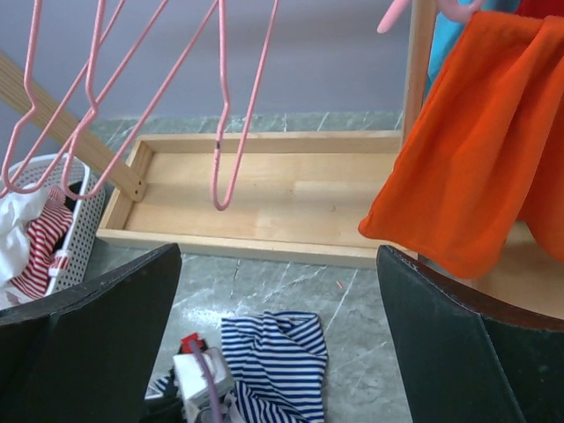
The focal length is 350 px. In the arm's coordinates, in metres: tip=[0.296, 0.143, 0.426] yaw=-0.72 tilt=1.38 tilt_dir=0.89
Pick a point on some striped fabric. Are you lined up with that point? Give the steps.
Striped fabric: at (275, 352)
Spot straight below the gripper: (354, 355)
Gap right in the picture ~ -0.108 m
Gap up in the picture ~ 0.002 m
Picture right, in the arm's axes = (cos(yaw), sin(yaw)) = (cos(-0.72), sin(-0.72)) = (0.752, -0.659)
Picture up, in the arm's axes = (-sin(yaw), cos(yaw)) = (0.659, 0.752)
Move = gap right * picture right + gap up * picture up = -0.108 * (0.752, -0.659) + 0.002 * (0.659, 0.752) = (-0.080, 0.073) m
Goal = tip + move = (0.296, 0.143) + (-0.080, 0.073) = (0.216, 0.216) m
Distance to move = sqrt((-0.080)**2 + 0.073**2) = 0.108 m
Lined up (within 0.02 m)? 0.108 >= 0.02, so no
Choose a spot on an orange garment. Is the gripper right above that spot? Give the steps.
Orange garment: at (478, 166)
Spot straight below the gripper: (354, 355)
Gap right in the picture ~ 0.128 m
Gap up in the picture ~ 0.099 m
Picture right, in the arm's axes = (cos(yaw), sin(yaw)) = (cos(-0.72), sin(-0.72)) = (0.752, -0.659)
Picture up, in the arm's axes = (-sin(yaw), cos(yaw)) = (0.659, 0.752)
Move = gap right * picture right + gap up * picture up = 0.128 * (0.752, -0.659) + 0.099 * (0.659, 0.752) = (0.161, -0.010) m
Goal = tip + move = (0.296, 0.143) + (0.161, -0.010) = (0.457, 0.133) m
Distance to move = sqrt(0.161**2 + (-0.010)**2) = 0.161 m
Lined up (within 0.02 m)? 0.161 >= 0.02, so no
